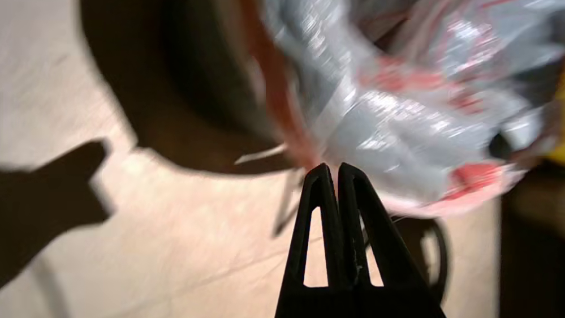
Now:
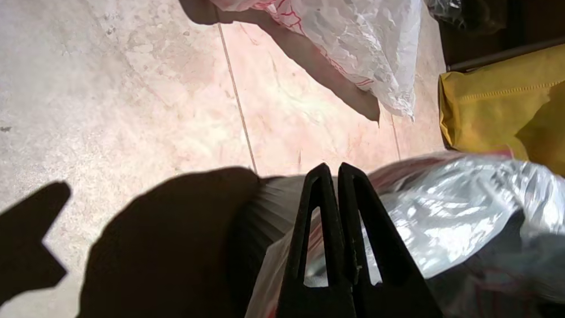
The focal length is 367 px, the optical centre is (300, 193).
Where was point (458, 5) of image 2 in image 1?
out of view
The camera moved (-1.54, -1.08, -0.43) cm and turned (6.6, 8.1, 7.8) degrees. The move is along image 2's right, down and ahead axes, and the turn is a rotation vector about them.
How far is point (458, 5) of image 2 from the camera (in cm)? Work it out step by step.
Same point in image 1: out of view, so can't triangulate
Depth ≈ 65.3 cm
